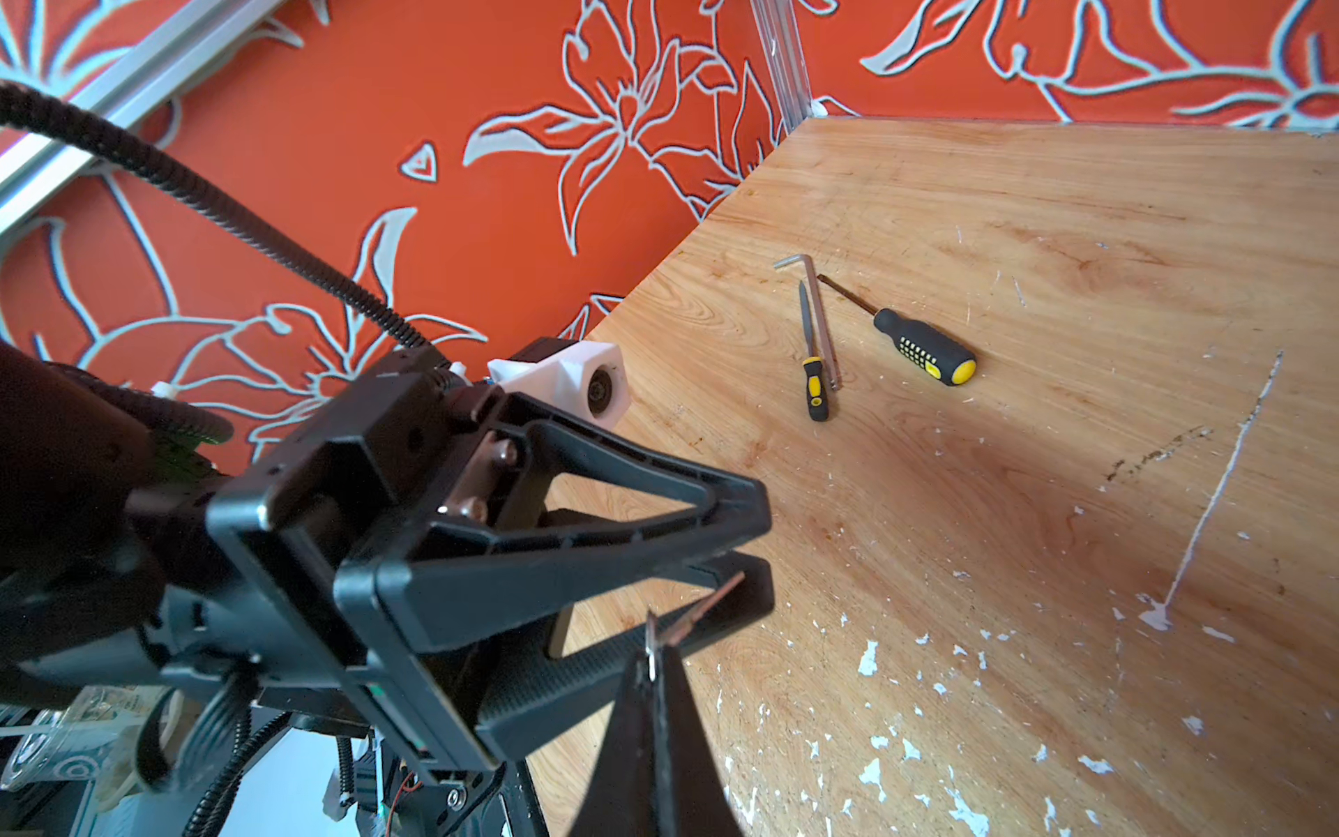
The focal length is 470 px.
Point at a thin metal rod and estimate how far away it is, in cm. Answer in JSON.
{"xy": [802, 257], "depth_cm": 51.8}
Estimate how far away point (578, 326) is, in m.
0.697
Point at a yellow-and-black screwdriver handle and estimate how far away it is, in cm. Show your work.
Position in the image: (932, 350)
Edges: (879, 312), (970, 377)
Size in pixels = √((970 - 879)² + (377 - 312)²) = 112 px
Actual size ≈ 9.1 cm
Depth = focal length · actual size / size in pixels = 470 · 9.1 / 112 = 38.2 cm
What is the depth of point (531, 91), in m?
0.542
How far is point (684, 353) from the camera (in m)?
0.526
